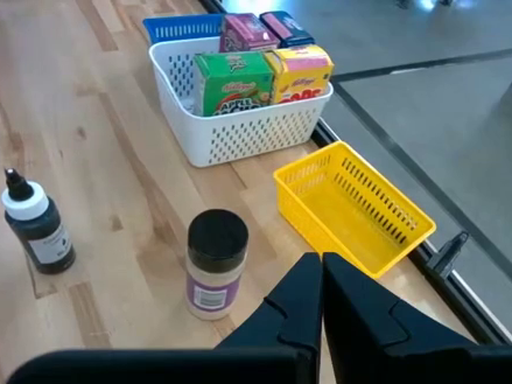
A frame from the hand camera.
The green box less wide than 20 cm? (Y/N)

Y

what is distance of the dark dropper bottle to the camera
In centimetres, please. Leave out the unit.

28.1

Of the two, the yellow bin and the green box, which is closest to the camera?

green box

